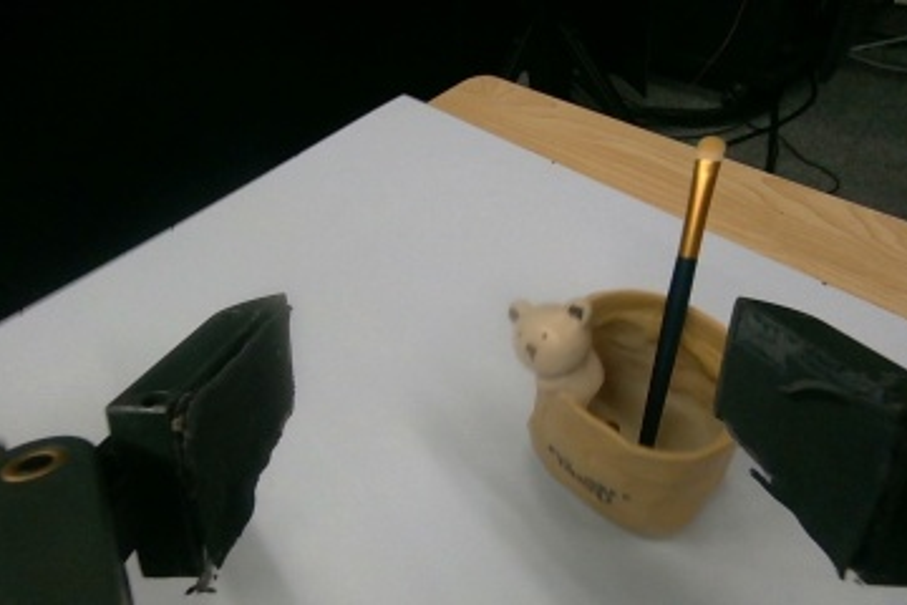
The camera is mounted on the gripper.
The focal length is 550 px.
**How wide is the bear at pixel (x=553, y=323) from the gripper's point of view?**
Somewhere near 2.5 centimeters.

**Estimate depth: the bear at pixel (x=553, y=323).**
18.5 centimeters, roughly.

